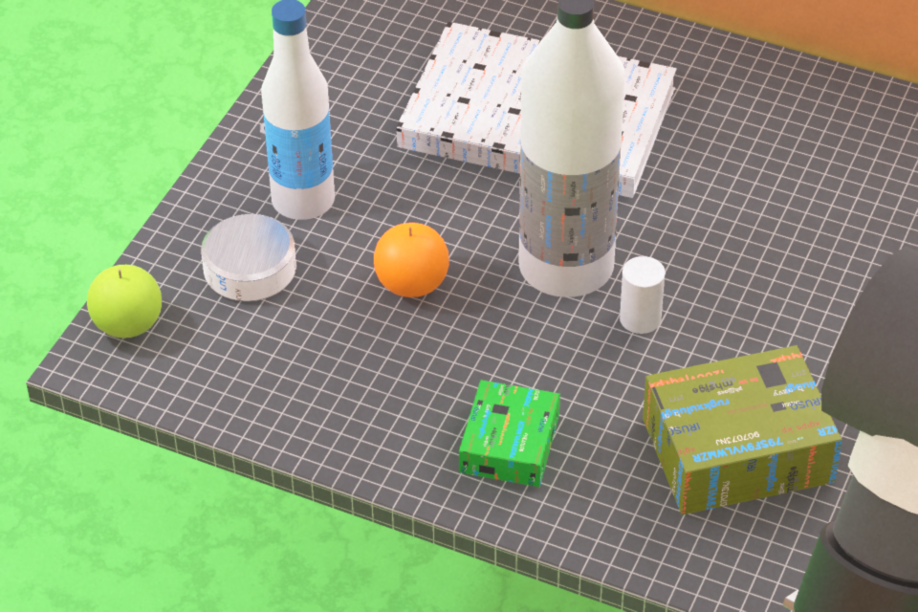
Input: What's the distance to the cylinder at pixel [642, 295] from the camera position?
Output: Looks like 2.11 metres.
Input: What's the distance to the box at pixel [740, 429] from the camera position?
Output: Looks like 2.00 metres.
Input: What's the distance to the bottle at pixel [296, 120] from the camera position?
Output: Looks like 2.16 metres.
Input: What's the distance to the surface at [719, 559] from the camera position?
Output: Looks like 1.98 metres.
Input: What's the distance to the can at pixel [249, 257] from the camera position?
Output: Looks like 2.17 metres.
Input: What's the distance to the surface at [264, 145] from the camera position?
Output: Looks like 2.32 metres.
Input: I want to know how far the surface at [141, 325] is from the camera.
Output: Somewhere near 2.12 metres.
